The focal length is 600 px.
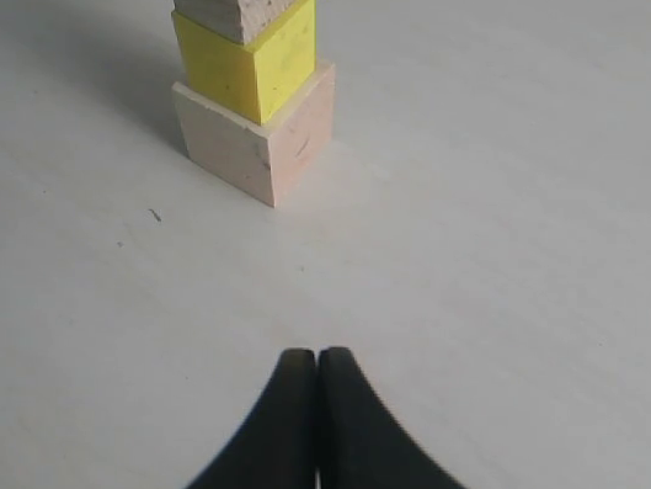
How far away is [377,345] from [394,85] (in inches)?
8.97

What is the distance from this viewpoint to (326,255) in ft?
1.392

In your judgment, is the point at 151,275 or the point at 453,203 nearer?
the point at 151,275

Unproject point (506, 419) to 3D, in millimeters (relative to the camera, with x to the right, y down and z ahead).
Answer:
(108, 104, 371)

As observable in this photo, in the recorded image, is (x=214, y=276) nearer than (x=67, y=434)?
No

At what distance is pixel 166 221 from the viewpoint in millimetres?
436

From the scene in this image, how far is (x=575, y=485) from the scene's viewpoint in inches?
13.90

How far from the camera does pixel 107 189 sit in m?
0.449

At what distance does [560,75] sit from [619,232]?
152 mm

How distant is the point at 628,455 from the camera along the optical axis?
0.362 metres

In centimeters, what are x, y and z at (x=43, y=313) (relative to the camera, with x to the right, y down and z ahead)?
(-18.6, 4.5, 39.9)

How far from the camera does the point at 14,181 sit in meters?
0.450

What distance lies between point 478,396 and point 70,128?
36.0 cm

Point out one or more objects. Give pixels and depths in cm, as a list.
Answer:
- column (252, 101): 36.1 cm

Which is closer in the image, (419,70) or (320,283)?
(320,283)

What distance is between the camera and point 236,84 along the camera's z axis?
0.357 m

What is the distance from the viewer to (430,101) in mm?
496

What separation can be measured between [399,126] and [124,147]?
0.709 feet
